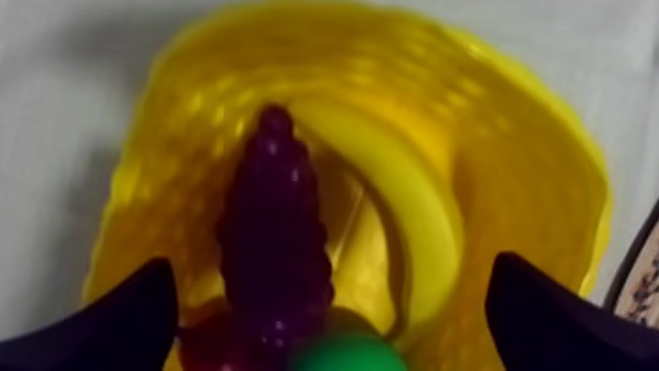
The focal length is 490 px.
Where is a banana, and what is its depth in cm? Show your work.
Position in the image: (360, 136)
Endpoints: (350, 106), (442, 310)
Apparent span = sqrt((442 - 350)^2 + (310 - 106)^2) = 224 px
True span ≈ 12.6 cm
Distance = focal length * true span / apparent span = 490 * 12.6 / 224 = 27.6 cm
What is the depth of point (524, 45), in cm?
28.7
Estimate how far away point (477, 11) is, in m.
0.29
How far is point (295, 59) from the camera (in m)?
0.24
